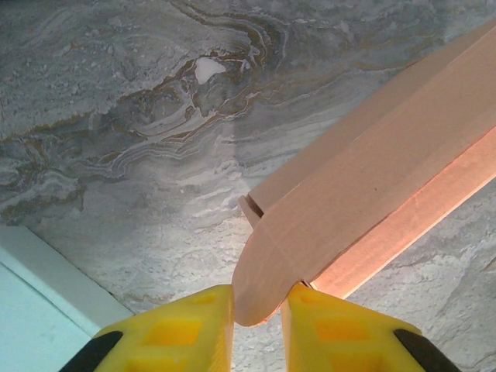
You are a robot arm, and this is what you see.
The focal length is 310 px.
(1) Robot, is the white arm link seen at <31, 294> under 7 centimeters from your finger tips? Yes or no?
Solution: No
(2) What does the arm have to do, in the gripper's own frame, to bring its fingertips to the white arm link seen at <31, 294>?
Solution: Left 12.9 centimeters, down 5.9 centimeters, forward 5.9 centimeters
